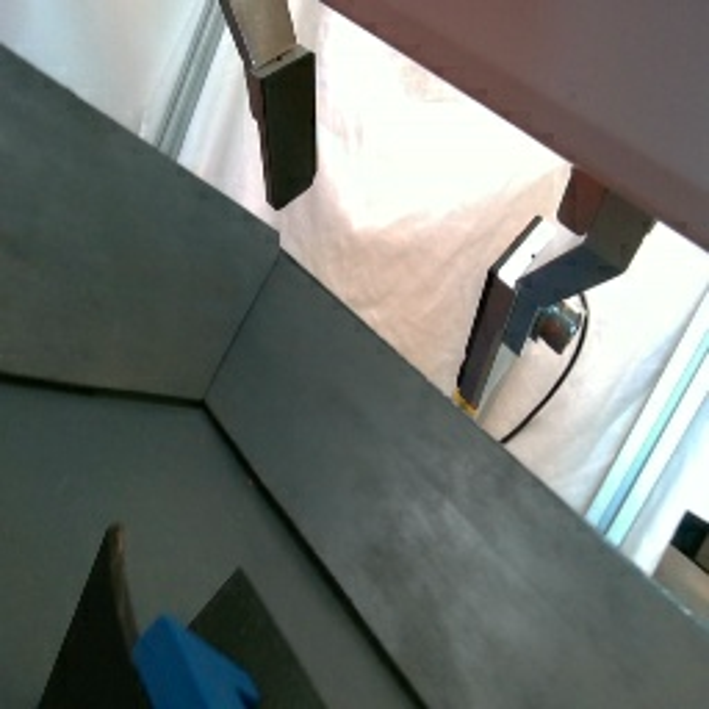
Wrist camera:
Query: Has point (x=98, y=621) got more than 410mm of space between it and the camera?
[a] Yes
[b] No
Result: b
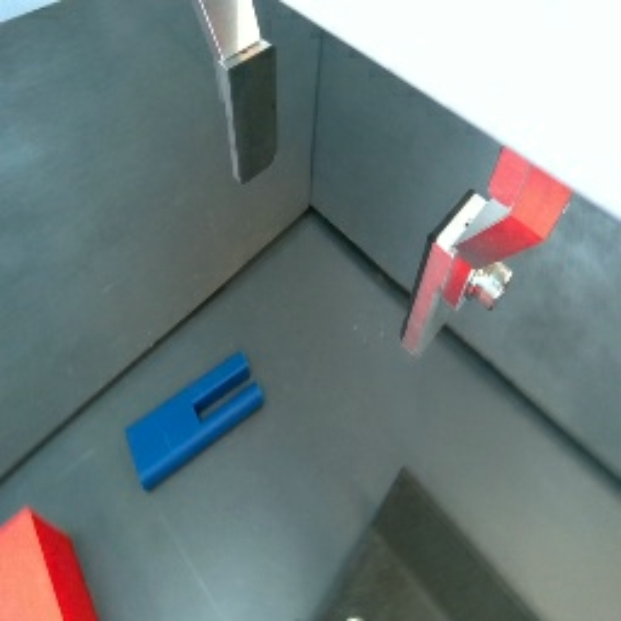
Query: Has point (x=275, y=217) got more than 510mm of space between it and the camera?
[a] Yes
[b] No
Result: b
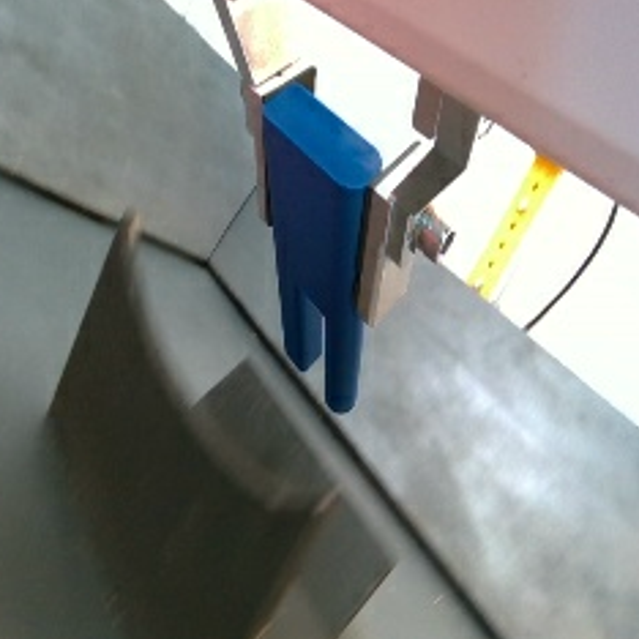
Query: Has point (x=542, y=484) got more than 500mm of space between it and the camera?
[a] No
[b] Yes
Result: a
